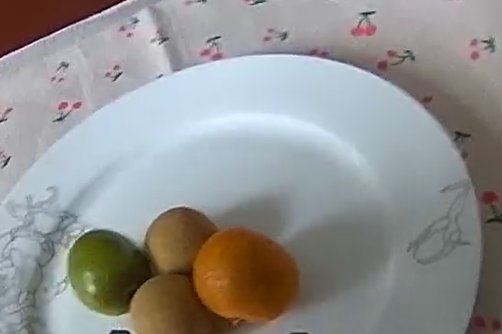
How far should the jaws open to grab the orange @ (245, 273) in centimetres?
Just about 3.5 centimeters.
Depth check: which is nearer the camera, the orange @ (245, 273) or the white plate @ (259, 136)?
Should be the orange.
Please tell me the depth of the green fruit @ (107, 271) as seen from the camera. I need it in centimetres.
About 24.5 centimeters from the camera.
